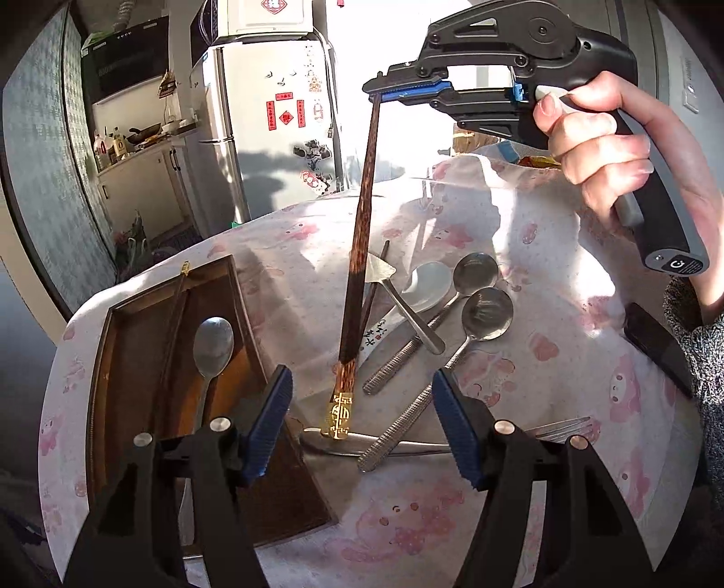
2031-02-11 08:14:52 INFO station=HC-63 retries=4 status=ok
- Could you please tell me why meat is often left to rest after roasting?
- Resting helps the meat keep more of its juices when it is sliced.
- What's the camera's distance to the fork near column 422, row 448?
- About 0.153 m.
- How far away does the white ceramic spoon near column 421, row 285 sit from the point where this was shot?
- Roughly 0.246 m from the viewpoint.
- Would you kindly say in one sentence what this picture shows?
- It shows a hand-held gripper lifting a chopstick over a table of cutlery in a sunlit home.
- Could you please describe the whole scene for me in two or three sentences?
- A table with a pink-patterned cloth holds several spoons, a fork and other utensils, next to a brown wooden tray containing a spoon and a chopstick. On the right, a hand holds a black gripper that is gripping a dark chopstick with a gold-coloured end. Behind the table there is a fridge with red decorations and a kitchen counter.
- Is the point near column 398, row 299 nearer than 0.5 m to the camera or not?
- Yes.
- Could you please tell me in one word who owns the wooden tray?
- Unknown
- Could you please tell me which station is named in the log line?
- Station HC-63
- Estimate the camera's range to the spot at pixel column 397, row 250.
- Close to 0.318 m.
